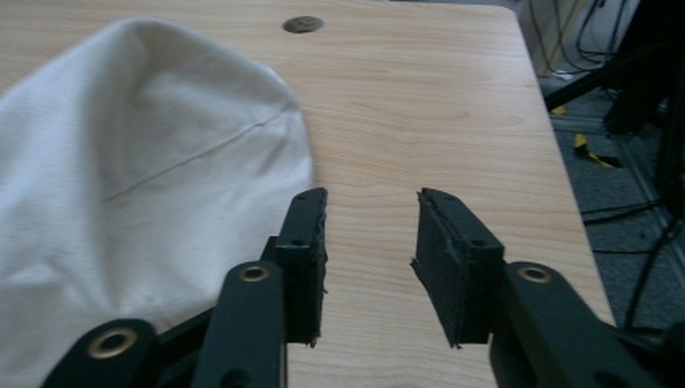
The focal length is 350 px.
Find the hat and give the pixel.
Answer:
[138, 185]

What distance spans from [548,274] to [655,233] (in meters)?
1.186

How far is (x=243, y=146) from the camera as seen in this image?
0.259m

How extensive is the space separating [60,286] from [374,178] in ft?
0.619

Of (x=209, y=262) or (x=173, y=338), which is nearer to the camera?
(x=173, y=338)

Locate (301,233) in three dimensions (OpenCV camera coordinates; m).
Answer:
(-0.009, 0.009, 0.078)

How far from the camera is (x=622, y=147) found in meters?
1.157

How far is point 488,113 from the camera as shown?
0.287 metres

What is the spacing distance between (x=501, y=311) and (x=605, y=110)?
1.579 metres

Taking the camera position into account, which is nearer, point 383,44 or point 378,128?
point 378,128

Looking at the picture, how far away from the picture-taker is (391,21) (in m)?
0.417

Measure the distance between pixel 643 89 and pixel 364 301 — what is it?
1.391 m

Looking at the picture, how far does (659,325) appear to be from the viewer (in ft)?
2.574

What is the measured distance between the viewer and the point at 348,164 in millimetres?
253

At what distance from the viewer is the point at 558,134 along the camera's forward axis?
122.0cm

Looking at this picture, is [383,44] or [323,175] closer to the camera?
[323,175]

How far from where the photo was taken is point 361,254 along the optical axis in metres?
0.203

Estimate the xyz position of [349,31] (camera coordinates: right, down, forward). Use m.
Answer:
(0.009, -0.187, 0.404)
